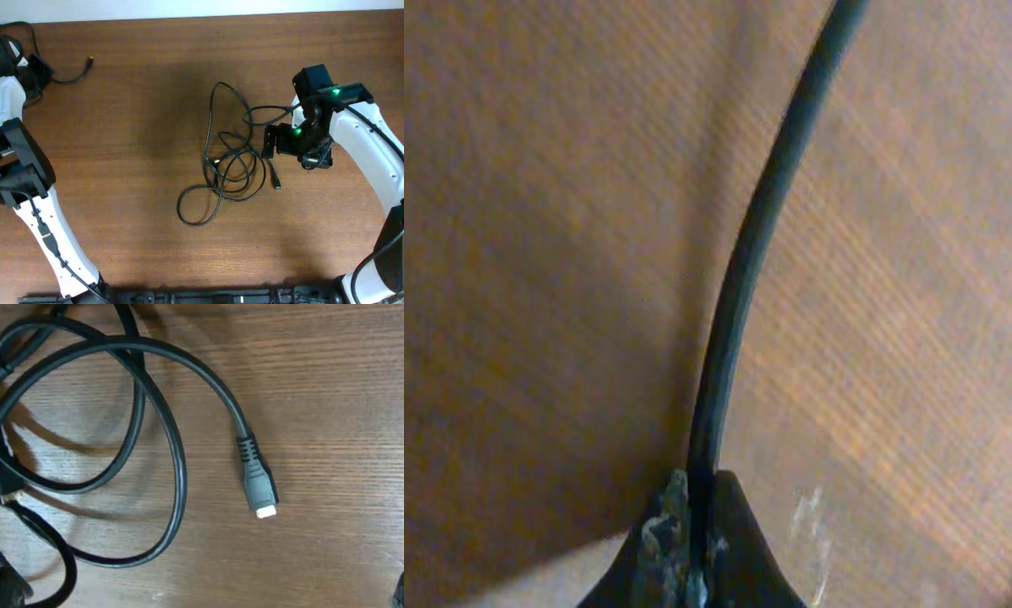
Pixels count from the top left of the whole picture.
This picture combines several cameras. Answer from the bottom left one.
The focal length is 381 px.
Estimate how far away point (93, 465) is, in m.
0.22
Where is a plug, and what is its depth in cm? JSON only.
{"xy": [258, 488], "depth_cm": 18.2}
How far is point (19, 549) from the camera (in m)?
0.27
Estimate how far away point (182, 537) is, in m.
0.23
